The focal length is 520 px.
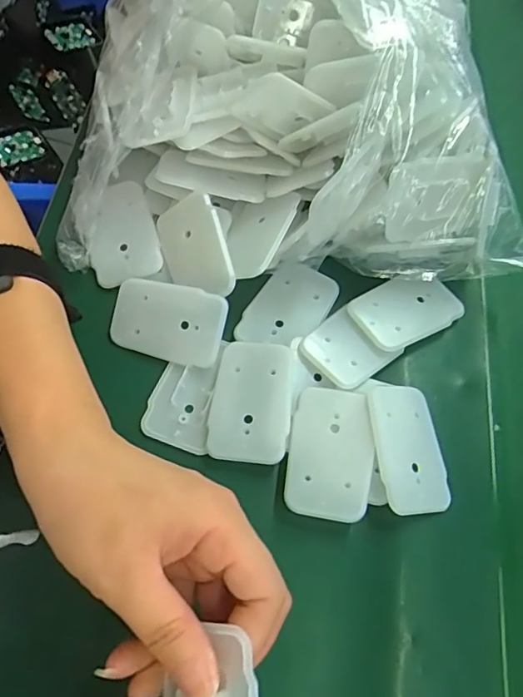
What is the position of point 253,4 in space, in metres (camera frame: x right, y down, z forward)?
(-0.005, -0.207, 0.311)

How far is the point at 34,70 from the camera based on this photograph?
61.1 cm

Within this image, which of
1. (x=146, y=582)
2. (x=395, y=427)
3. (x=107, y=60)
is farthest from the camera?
(x=107, y=60)

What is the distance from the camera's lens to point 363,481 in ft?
0.875

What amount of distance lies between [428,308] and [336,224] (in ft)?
0.257

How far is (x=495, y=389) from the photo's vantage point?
318mm

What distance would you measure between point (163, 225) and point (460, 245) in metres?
0.182

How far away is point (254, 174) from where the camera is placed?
0.324m

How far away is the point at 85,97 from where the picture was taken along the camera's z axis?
1.979 feet

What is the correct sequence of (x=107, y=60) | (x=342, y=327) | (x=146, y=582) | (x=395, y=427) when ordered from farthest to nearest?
1. (x=107, y=60)
2. (x=342, y=327)
3. (x=395, y=427)
4. (x=146, y=582)

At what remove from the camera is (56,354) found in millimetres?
232

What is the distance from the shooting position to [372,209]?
0.285 m

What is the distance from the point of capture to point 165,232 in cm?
32.9

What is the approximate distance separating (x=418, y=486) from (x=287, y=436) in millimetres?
73

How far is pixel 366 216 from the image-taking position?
11.45 inches

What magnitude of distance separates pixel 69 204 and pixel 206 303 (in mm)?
104

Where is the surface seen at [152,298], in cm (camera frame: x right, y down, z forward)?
(-6.5, -3.0, 31.1)

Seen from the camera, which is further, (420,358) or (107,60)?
(107,60)

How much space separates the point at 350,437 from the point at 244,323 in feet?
0.306

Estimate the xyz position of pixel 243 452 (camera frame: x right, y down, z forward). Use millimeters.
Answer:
(-10, 56, 280)

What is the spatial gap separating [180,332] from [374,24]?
201mm

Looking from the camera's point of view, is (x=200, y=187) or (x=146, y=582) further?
(x=200, y=187)
